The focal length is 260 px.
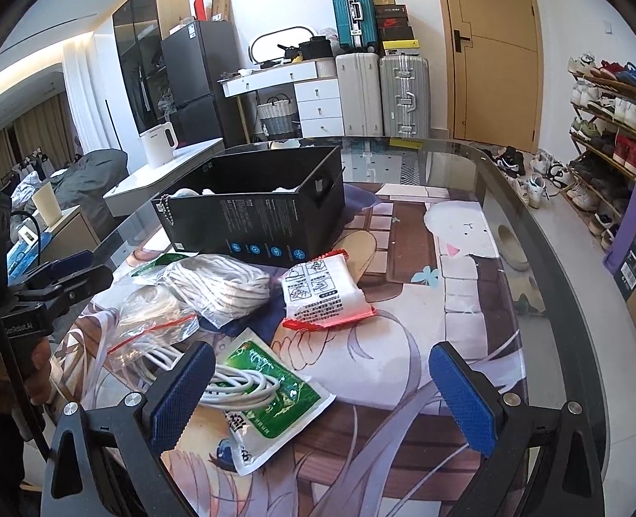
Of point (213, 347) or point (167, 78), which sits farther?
point (167, 78)

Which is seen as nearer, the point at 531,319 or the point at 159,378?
the point at 159,378

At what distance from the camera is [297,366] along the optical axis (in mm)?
158

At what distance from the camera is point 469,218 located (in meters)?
0.260

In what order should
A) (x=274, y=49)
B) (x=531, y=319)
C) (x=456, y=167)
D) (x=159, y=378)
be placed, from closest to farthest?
1. (x=159, y=378)
2. (x=531, y=319)
3. (x=456, y=167)
4. (x=274, y=49)

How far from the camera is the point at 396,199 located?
0.307 metres

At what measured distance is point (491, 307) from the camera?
16.7cm

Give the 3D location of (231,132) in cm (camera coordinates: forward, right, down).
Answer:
(214.3, -80.2, -118.2)

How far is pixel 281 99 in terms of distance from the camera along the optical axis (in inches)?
79.17

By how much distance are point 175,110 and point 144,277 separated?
2.698 meters

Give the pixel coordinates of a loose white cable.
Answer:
(233,386)

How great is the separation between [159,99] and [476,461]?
320.7cm

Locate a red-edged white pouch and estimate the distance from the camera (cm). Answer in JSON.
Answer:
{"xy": [323, 296], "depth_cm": 16.9}

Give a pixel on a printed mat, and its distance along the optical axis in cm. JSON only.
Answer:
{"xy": [459, 300], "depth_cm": 17.9}

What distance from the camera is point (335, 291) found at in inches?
6.72

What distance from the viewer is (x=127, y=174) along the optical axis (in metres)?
1.555

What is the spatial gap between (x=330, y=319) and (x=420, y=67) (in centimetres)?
187.5

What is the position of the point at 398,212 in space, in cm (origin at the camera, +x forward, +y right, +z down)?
(28.2, 9.1, -5.2)

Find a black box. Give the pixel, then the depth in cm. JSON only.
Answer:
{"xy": [259, 215], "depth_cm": 20.3}

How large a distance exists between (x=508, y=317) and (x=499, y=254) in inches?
3.14

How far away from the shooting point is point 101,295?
243 millimetres
